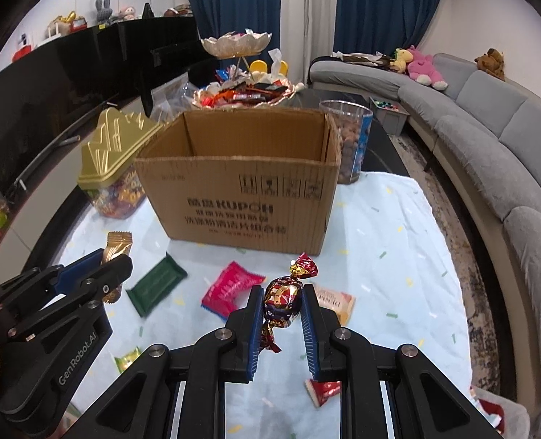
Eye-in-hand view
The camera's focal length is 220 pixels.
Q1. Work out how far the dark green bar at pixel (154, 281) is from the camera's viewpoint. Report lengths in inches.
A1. Maybe 10.5 inches.

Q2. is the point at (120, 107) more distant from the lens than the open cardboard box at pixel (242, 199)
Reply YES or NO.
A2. YES

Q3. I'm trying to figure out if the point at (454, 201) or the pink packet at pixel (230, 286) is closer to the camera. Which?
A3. The pink packet at pixel (230, 286) is closest.

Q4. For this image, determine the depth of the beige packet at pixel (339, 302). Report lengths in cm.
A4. Around 22.6 centimetres.

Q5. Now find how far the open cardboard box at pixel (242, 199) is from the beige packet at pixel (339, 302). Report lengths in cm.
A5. About 15.4 centimetres, straight-line.

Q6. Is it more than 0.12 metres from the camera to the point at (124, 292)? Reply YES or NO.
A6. YES

